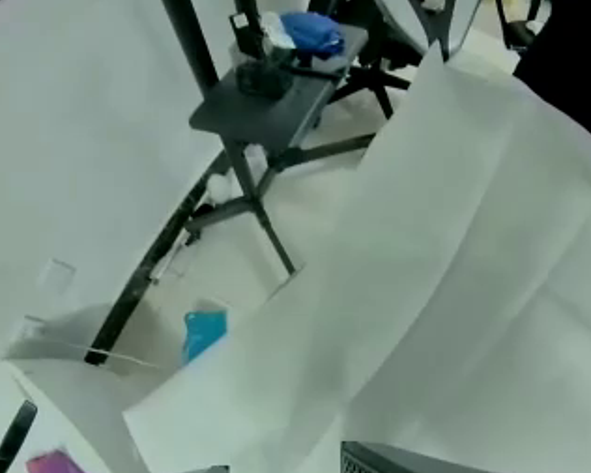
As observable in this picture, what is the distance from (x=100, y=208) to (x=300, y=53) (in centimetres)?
67.7

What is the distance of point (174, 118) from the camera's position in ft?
2.94

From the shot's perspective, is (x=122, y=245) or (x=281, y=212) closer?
(x=122, y=245)

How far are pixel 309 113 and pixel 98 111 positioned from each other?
548 mm

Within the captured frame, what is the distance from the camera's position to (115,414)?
56.9cm

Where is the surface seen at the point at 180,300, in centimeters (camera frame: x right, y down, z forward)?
(-44.2, 23.0, 101.2)

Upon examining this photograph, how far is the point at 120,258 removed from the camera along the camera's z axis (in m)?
0.88

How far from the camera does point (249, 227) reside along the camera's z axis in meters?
1.13

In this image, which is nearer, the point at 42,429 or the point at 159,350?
the point at 42,429

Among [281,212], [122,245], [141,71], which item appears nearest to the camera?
[141,71]

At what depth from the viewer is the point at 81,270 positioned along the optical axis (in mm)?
745

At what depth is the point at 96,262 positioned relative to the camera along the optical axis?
31.15 inches

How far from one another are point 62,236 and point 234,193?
0.63 metres

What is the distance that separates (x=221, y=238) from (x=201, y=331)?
1.276ft

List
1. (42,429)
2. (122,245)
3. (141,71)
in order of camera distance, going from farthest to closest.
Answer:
(122,245)
(141,71)
(42,429)

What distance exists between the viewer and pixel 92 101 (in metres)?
0.62

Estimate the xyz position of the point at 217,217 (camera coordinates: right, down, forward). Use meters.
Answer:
(-0.289, -0.076, 1.059)

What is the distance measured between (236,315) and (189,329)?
7.06 inches

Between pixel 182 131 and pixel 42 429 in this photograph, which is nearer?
pixel 42 429

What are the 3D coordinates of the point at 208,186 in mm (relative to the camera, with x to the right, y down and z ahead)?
(-328, -201, 1077)

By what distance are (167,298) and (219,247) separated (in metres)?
0.29

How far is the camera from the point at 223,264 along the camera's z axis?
1064 mm

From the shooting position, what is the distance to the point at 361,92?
4.664 ft
